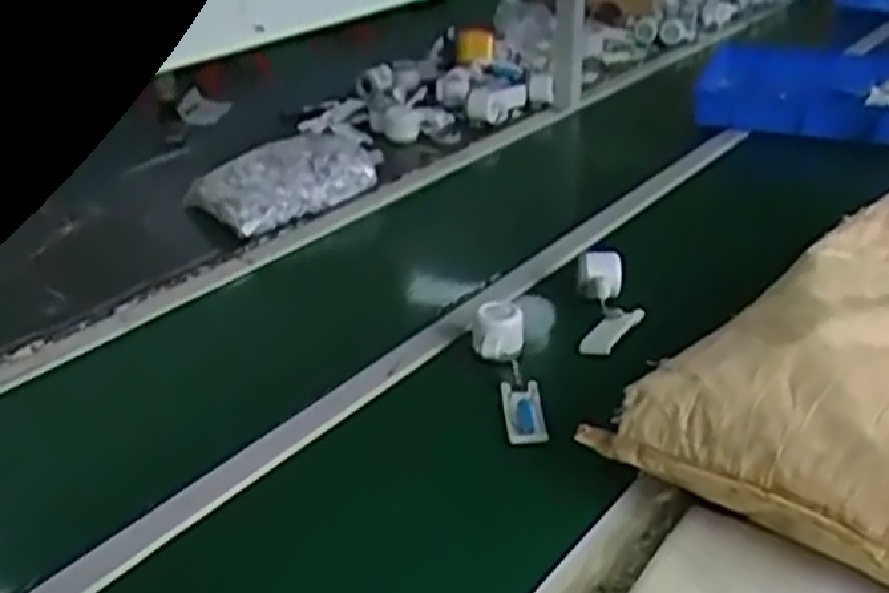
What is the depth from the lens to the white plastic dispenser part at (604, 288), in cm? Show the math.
Edge pixels: (606, 250), (608, 355)
Actual size across the view ≈ 12.5 cm
Size in pixels = √((608 - 606)² + (355 - 250)²) = 105 px
Focal length ≈ 970 px
Depth = focal length × actual size / size in pixels = 970 × 12.5 / 105 = 115.5 cm
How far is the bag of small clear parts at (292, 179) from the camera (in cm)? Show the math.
Edge pixels: (186, 207), (358, 143)
Actual size across the view ≈ 27.8 cm
Size in pixels = √((358 - 186)² + (207 - 143)²) = 184 px
Depth = focal length × actual size / size in pixels = 970 × 27.8 / 184 = 146.6 cm
